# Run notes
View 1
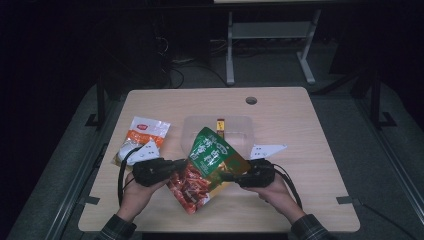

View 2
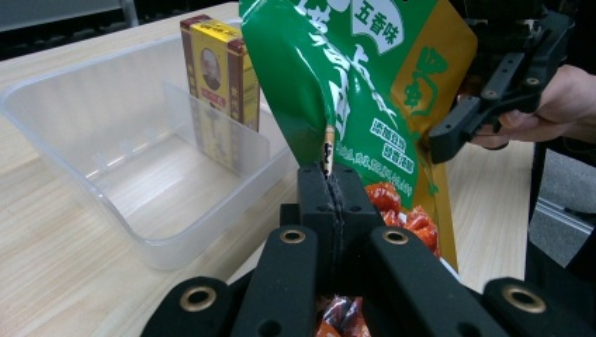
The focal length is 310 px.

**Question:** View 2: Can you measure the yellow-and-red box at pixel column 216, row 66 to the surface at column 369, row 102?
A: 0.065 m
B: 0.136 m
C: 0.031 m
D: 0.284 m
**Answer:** B

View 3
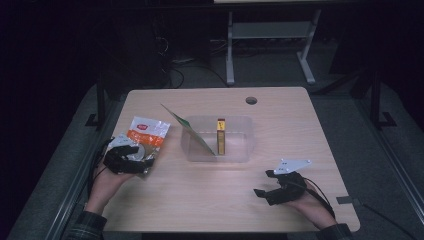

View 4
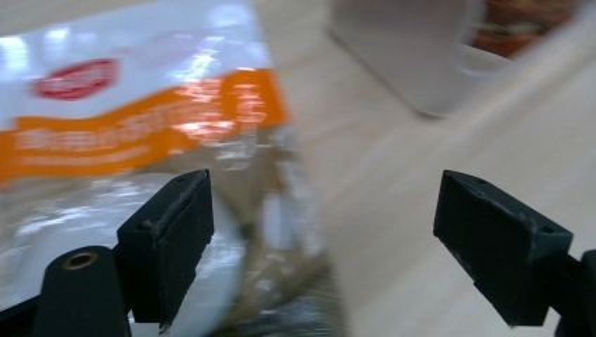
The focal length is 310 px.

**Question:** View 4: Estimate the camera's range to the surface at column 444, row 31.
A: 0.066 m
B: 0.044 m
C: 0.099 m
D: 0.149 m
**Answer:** D

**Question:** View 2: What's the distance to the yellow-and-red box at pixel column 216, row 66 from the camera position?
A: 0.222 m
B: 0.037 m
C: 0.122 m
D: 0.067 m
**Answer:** A

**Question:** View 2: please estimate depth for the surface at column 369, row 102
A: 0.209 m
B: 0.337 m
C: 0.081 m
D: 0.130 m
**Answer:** D

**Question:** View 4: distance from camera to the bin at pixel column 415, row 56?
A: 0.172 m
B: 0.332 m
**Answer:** A

